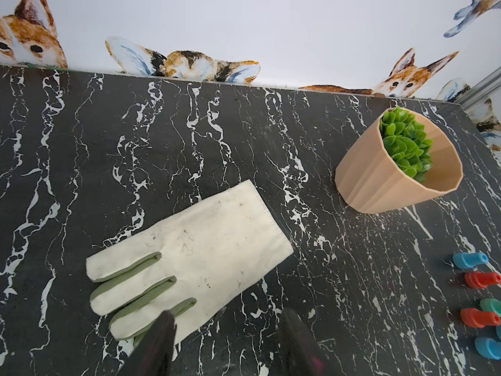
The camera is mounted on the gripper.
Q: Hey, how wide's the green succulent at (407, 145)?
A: 5.9 centimeters
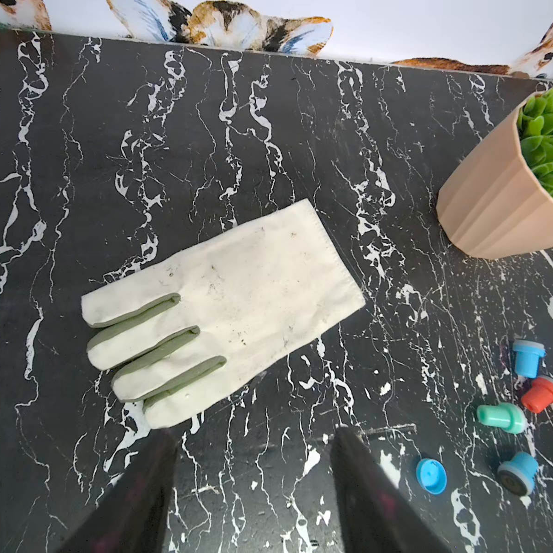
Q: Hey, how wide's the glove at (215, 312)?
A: 13.3 centimeters
